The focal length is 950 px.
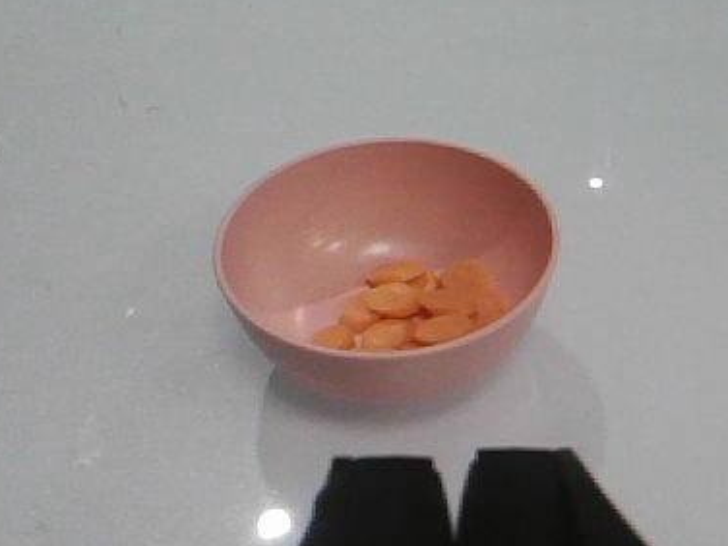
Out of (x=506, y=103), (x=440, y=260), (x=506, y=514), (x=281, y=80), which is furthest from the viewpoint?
(x=281, y=80)

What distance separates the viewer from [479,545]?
0.10m

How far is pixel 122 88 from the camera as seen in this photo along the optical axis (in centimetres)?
58.8

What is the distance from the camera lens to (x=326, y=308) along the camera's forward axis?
41.8 cm

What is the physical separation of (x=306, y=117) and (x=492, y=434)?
25.2 cm

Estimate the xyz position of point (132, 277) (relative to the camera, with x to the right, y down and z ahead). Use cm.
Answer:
(-10.8, 0.2, 45.6)

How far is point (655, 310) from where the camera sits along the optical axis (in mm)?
415

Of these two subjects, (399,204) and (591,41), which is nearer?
(399,204)

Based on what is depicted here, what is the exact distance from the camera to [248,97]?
57.2cm

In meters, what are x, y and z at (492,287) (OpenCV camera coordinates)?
(0.056, 0.006, 0.409)

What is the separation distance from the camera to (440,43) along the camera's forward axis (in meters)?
0.61

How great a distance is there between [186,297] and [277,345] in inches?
4.31

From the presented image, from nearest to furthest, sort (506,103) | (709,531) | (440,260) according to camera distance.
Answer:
(709,531), (440,260), (506,103)

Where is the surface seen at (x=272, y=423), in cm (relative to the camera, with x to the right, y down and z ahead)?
(-3.6, 5.9, 38.2)

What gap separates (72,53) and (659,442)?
44.7cm

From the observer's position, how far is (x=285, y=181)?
0.42m

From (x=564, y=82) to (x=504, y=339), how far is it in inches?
10.58

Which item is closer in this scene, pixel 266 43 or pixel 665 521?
pixel 665 521

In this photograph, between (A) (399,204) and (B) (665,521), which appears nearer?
(B) (665,521)

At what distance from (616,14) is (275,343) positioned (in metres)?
0.40

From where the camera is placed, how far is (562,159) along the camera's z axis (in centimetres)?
50.5

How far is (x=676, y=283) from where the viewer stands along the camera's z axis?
427mm

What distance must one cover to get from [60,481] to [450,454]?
146mm
